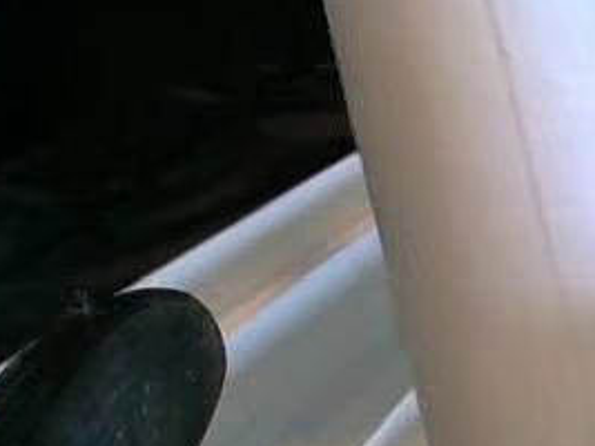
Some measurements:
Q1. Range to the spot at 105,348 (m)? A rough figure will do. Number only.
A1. 0.08

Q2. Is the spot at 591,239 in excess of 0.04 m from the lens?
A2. yes

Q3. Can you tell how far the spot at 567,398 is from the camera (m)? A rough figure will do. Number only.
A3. 0.09

